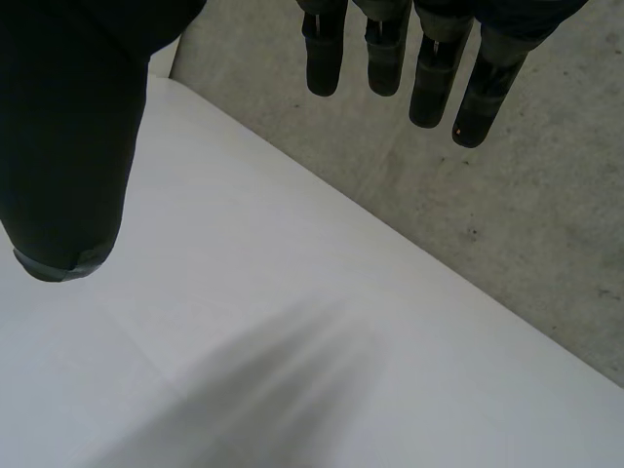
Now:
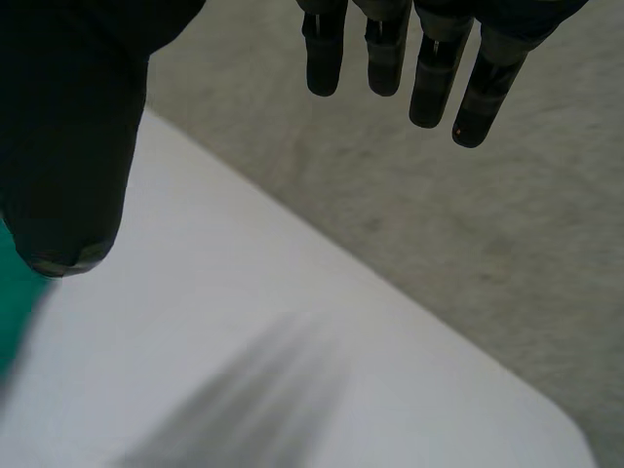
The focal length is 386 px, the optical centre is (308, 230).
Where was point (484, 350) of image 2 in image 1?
[600, 371]
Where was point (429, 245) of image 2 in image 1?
[536, 256]
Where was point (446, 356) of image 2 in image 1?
[564, 376]
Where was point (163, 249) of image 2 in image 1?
[286, 261]
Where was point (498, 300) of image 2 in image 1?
[619, 318]
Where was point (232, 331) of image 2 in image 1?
[365, 344]
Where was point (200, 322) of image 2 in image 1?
[335, 335]
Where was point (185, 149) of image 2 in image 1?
[278, 161]
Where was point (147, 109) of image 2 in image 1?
[237, 123]
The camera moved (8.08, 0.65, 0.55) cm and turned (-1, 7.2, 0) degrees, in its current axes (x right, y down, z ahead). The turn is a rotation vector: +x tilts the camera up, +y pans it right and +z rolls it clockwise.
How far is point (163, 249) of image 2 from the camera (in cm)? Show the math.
Match in image 1: (286, 261)
Lens distortion: small
Without the rotation = (286, 261) rotated by (1, -7.2, 0) degrees = (237, 255)
Shift in x = 237 − 163 = 74 px
Pixels from centre = 237 − 308 = -71 px
Depth = (focal length × move right − pixels from centre × move ahead) / shift = (386 × 8.08 − (-71) × 0.55) / 74 = (3118.88 − (-39.05)) / 74 = 3157.93 / 74 = 42.7 cm
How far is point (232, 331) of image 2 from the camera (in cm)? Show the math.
Match in image 1: (365, 344)
Lens distortion: small
Without the rotation = (365, 344) rotated by (1, -7.2, 0) degrees = (316, 336)
Shift in x = 316 − 232 = 84 px
Pixels from centre = 316 − 308 = 8 px
Depth = (focal length × move right − pixels from centre × move ahead) / shift = (386 × 8.08 − 8 × 0.55) / 84 = (3118.88 − 4.4) / 84 = 3114.48 / 84 = 37.1 cm
